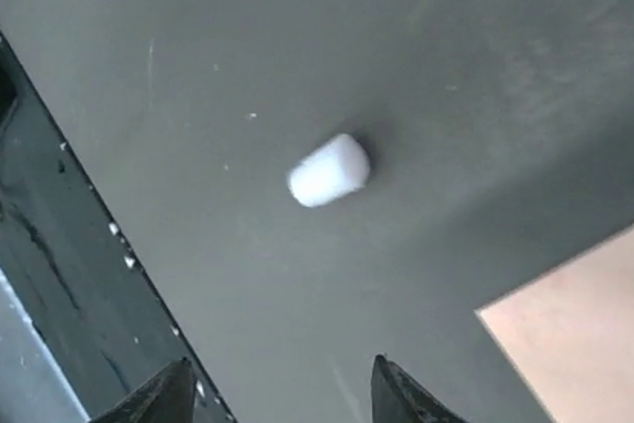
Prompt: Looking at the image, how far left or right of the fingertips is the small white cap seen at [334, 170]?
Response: 15 millimeters right

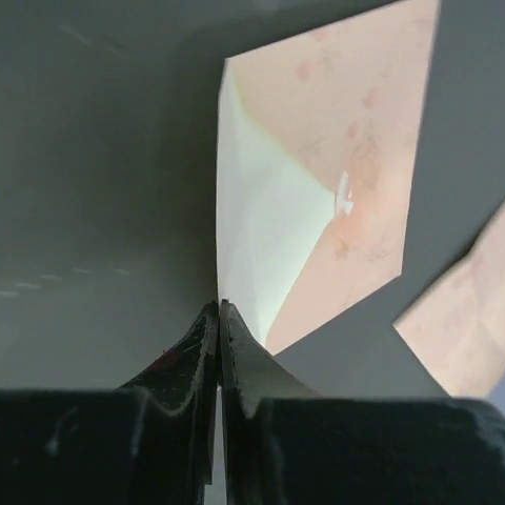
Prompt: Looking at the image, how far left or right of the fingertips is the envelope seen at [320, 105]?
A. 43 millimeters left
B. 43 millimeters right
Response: B. 43 millimeters right

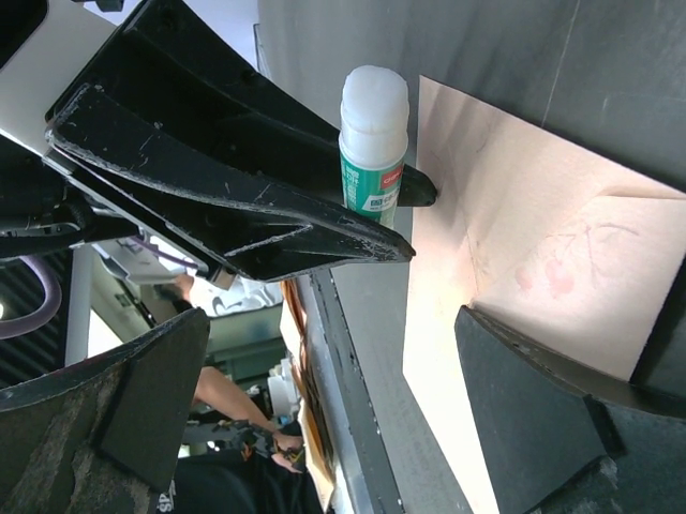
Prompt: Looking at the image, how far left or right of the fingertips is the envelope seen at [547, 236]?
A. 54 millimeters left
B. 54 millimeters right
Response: B. 54 millimeters right

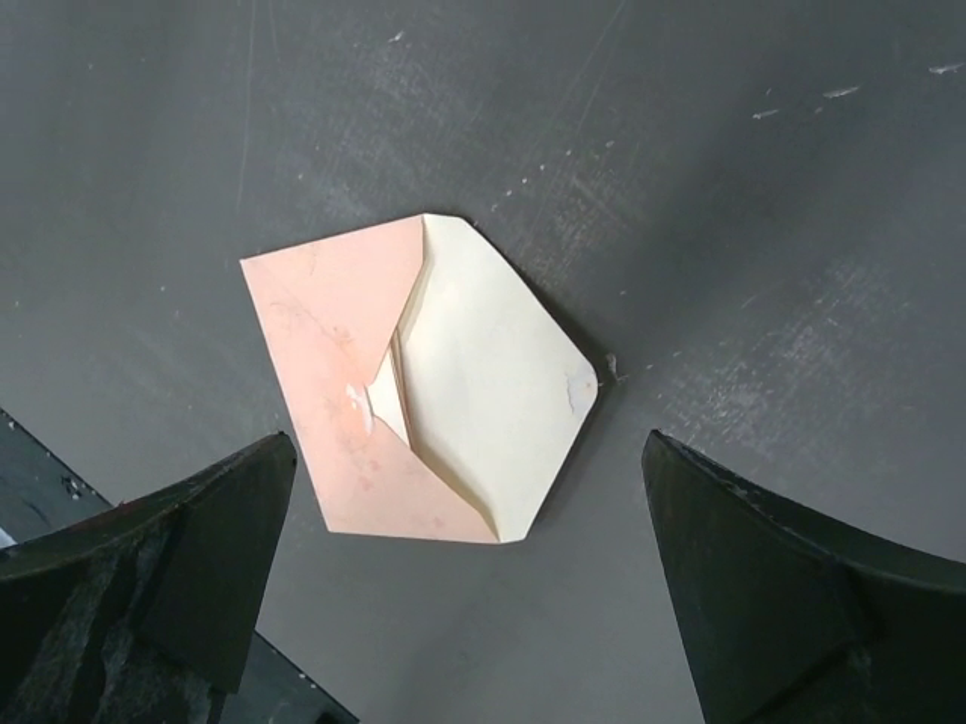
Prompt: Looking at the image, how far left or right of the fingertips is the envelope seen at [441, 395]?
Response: 16 millimeters left

